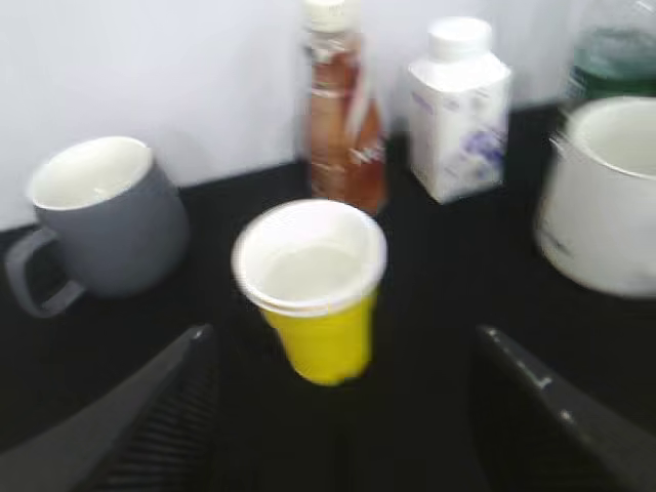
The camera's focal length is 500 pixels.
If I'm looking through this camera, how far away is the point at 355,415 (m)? 0.265 meters
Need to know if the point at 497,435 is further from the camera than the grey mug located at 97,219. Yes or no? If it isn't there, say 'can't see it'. no
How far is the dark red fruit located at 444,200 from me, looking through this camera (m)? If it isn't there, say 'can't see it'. can't see it
